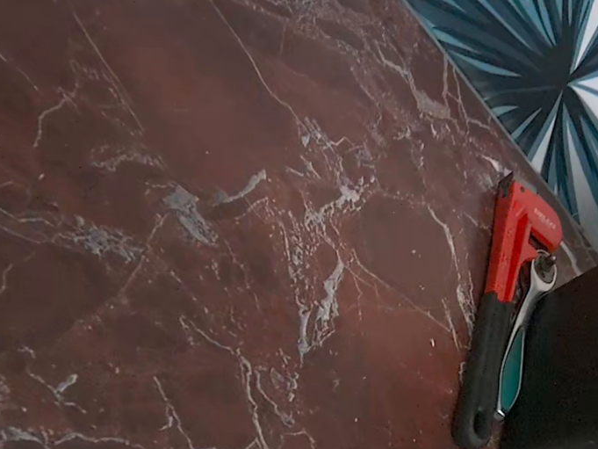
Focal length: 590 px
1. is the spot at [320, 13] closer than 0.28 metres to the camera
No.
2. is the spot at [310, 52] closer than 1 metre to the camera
Yes.
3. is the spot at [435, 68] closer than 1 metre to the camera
Yes.
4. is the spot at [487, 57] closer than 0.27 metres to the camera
No.
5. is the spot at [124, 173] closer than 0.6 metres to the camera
Yes.
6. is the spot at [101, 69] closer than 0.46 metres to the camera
Yes.
